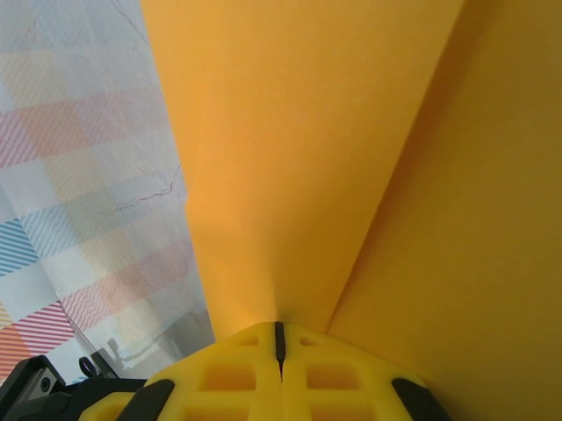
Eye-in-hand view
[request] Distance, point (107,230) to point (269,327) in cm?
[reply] roughly 13.7 cm
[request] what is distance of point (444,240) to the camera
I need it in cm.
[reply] roughly 5.1 cm
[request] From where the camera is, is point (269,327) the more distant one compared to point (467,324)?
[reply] yes
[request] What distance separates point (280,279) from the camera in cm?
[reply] roughly 8.3 cm
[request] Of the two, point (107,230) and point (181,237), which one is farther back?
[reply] point (107,230)
